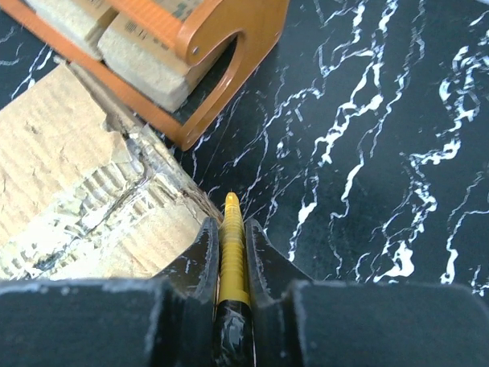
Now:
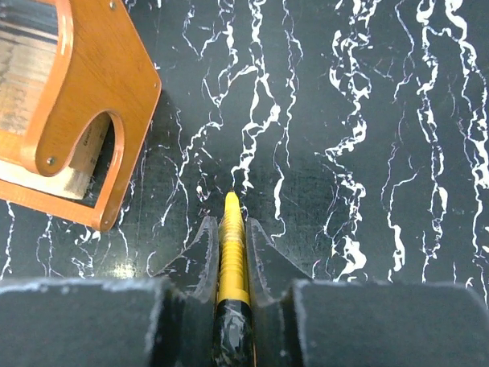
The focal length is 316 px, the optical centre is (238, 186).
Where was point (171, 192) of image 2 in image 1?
[253, 139]
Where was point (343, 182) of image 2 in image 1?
[418, 190]
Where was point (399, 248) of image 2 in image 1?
[449, 272]
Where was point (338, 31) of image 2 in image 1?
[464, 47]
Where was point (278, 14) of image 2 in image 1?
[411, 11]
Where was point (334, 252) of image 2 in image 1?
[386, 251]
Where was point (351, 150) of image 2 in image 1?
[436, 163]
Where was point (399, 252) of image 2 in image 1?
[447, 276]
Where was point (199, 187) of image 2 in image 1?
[280, 144]
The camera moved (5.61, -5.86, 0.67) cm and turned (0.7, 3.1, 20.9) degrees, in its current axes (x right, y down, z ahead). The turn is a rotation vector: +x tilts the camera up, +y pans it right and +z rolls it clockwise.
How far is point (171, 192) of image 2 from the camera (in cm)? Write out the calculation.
In image 1: (253, 139)
Lens distortion: small
Without the rotation = (253, 139) rotated by (-0.7, -3.1, -20.9) degrees = (219, 144)
Parallax in x = 219 - 171 = 48 px
Pixels from centre = 219 - 238 = -19 px
Depth = (focal length * move right - pixels from centre * move ahead) / parallax = (316 * 5.61 - (-19) * 0.67) / 48 = (1772.76 - (-12.73)) / 48 = 1785.49 / 48 = 37.2 cm
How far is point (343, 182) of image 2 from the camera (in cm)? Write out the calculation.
In image 1: (418, 190)
Lens distortion: small
Without the rotation = (418, 190) rotated by (-0.7, -3.1, -20.9) degrees = (387, 134)
Parallax in y = 134 - 182 = -48 px
Pixels from centre = 134 - 186 = -52 px
Depth = (focal length * move down - pixels from centre * move ahead) / parallax = (316 * (-5.86) - (-52) * 0.67) / (-48) = (-1851.76 - (-34.84)) / (-48) = -1816.92 / (-48) = 37.9 cm
